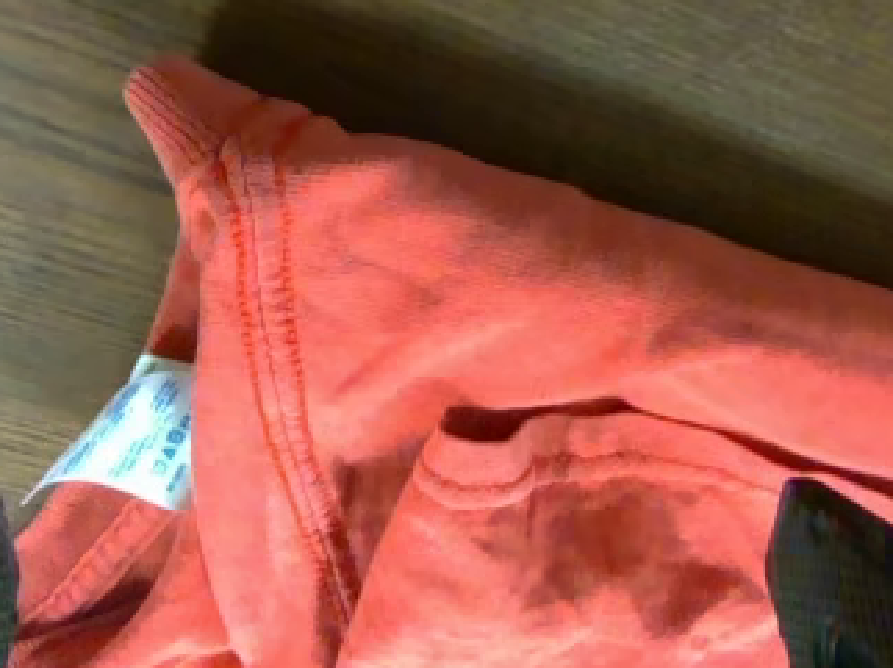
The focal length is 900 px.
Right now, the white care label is 8 centimetres from the gripper tips.
